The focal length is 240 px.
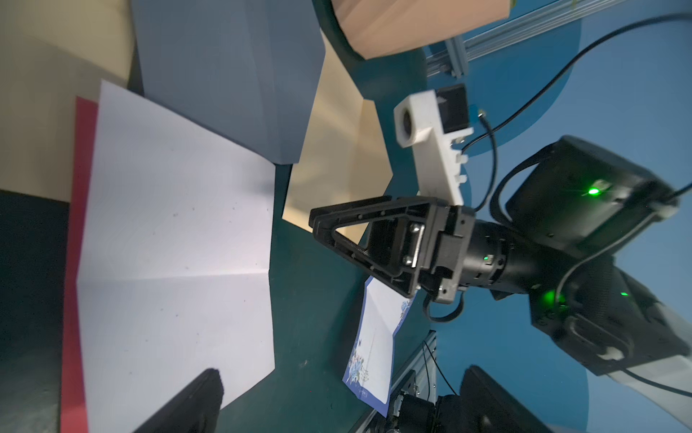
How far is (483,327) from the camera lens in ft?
2.024

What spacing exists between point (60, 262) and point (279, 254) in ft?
0.444

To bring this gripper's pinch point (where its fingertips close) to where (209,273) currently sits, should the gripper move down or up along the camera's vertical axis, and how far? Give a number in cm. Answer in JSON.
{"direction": "up", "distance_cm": 2.3}

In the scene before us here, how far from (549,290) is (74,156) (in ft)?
0.990

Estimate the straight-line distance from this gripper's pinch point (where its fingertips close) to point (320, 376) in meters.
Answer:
0.212

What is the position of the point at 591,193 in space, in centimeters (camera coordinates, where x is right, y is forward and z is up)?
(14.8, 14.3, 2.2)

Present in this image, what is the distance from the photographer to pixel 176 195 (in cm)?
15.7

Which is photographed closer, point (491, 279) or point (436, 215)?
point (436, 215)

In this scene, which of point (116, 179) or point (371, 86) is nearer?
point (116, 179)

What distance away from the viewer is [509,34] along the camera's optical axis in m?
0.546

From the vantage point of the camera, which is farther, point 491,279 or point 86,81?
point 491,279

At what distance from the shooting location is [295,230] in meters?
0.245

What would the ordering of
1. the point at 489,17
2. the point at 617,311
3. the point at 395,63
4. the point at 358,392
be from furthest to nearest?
the point at 395,63 → the point at 358,392 → the point at 489,17 → the point at 617,311

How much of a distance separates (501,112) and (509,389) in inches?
24.82

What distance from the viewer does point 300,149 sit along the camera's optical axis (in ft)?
0.807

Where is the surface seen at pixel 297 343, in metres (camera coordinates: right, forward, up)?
(-0.045, 0.248, -0.107)

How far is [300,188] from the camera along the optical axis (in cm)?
24.9

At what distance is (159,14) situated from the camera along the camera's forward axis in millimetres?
145

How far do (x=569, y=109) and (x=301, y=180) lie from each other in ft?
2.048

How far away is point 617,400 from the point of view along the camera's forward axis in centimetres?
49.2

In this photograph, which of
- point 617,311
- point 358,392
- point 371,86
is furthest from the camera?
point 371,86

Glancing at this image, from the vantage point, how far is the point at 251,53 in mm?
196

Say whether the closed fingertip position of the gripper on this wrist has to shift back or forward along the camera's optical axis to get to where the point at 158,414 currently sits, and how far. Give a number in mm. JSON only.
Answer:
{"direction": "back", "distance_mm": 25}

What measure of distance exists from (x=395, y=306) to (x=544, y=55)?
0.613 metres

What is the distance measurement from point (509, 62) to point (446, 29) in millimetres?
431

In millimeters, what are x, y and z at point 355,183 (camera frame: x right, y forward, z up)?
(19, 330, 61)

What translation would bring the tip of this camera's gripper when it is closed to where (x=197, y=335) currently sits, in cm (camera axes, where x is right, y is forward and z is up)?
(-10.0, 7.2, -1.6)
